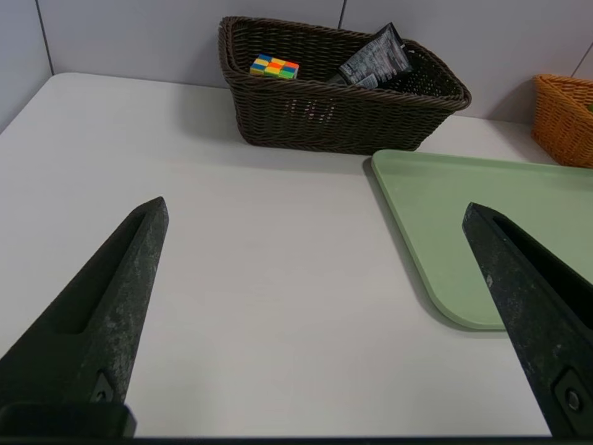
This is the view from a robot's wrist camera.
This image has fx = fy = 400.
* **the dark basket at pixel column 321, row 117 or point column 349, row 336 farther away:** dark basket at pixel column 321, row 117
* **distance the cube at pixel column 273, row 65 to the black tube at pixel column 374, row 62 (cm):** 14.5
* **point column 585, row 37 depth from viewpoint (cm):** 61.8
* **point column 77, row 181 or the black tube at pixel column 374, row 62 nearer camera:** point column 77, row 181
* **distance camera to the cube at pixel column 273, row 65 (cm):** 51.5
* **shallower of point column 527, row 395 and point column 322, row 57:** point column 527, row 395
